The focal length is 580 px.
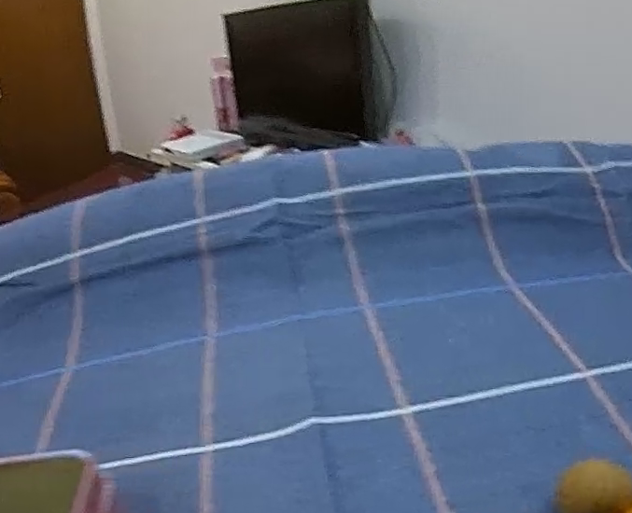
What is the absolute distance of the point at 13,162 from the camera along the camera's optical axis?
3812mm

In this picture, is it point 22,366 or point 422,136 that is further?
point 422,136

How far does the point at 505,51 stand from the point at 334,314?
1.201 m

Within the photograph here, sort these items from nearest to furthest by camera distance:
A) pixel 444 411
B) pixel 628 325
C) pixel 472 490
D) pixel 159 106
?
pixel 472 490 < pixel 444 411 < pixel 628 325 < pixel 159 106

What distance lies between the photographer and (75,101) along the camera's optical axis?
13.117 ft

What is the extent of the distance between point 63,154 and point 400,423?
14.386 feet

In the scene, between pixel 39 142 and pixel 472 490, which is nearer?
pixel 472 490

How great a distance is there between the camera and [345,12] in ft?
4.984

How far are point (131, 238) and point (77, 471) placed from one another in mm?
216

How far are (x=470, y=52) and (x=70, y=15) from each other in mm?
3530

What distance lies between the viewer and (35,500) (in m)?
0.184

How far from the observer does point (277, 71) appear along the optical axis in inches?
74.06

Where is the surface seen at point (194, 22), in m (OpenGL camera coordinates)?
(-0.618, 1.187, -2.639)

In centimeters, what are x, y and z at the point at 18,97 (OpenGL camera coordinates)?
(-217.4, 130.1, -370.3)

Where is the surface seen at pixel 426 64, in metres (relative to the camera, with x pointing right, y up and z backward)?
(0.284, 0.556, -1.539)

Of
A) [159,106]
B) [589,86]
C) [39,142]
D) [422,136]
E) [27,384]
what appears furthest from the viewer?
[39,142]

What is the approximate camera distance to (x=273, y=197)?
37.4 cm

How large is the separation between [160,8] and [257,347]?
313.0 centimetres

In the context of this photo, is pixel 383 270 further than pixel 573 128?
No

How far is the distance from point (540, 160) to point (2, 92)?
423.5cm

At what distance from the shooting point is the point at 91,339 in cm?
33.1

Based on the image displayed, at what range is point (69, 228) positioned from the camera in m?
0.379

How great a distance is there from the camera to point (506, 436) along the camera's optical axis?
217mm
